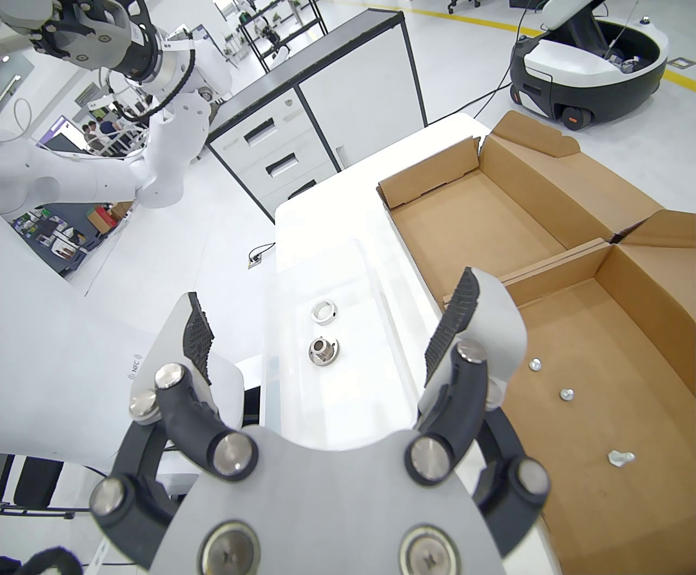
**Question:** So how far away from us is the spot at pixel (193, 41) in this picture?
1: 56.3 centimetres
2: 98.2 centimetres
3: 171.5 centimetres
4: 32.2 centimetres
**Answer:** 4

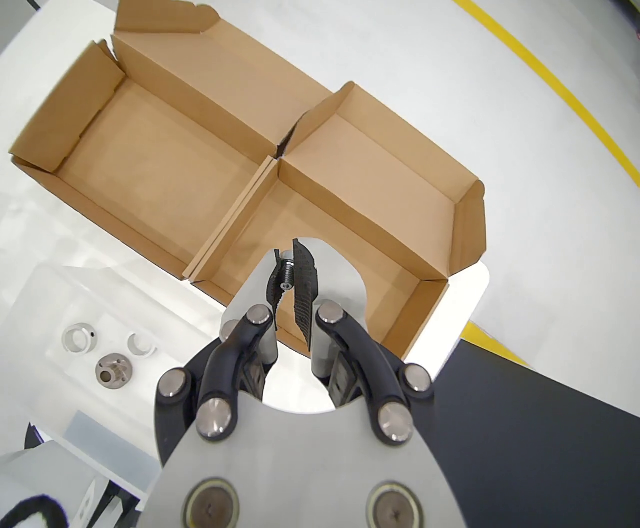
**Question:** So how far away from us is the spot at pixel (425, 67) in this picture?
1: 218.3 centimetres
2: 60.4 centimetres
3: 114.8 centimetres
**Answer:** 3

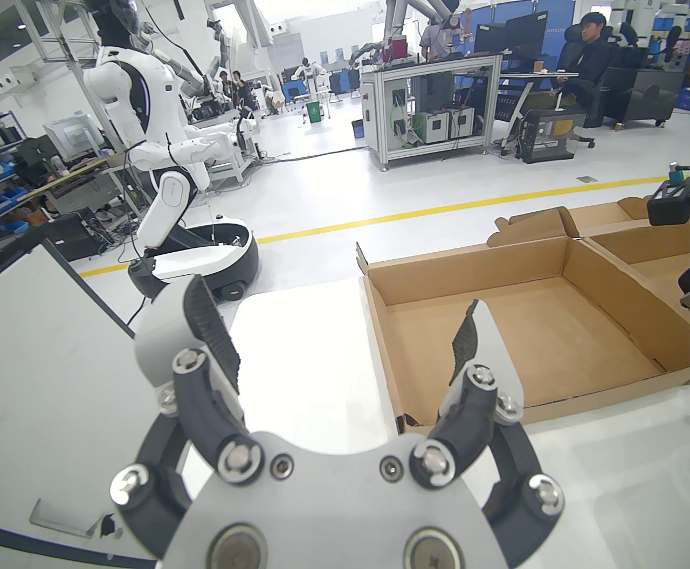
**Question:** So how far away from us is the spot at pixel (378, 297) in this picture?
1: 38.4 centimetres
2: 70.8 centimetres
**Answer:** 1

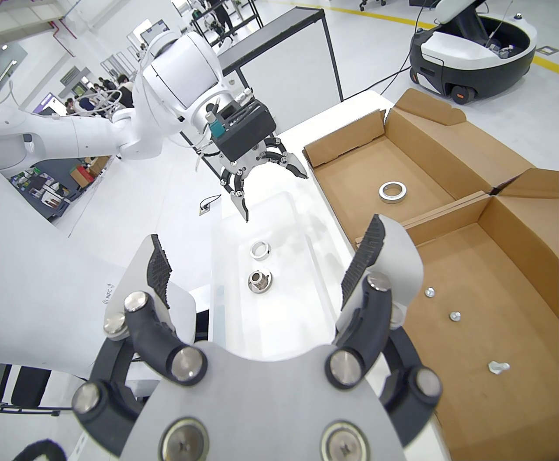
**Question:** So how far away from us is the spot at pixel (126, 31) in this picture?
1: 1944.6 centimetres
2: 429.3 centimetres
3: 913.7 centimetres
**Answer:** 2

